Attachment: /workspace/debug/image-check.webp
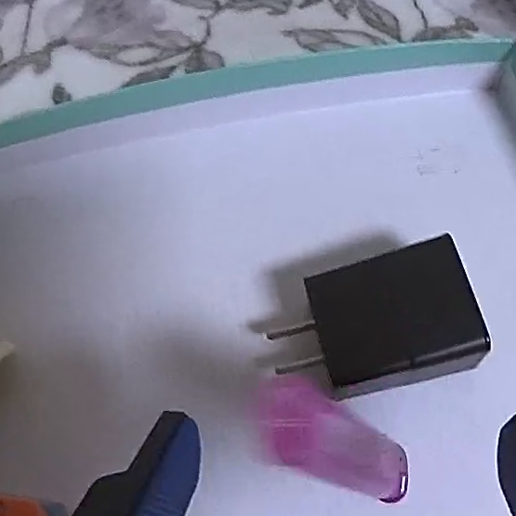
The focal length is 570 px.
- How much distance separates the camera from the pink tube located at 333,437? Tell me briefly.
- 18.0 centimetres or so.
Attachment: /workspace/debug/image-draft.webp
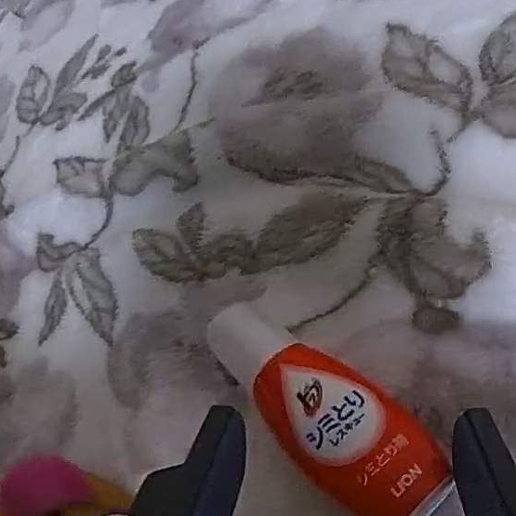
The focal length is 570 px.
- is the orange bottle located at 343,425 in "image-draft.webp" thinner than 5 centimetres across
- Yes.
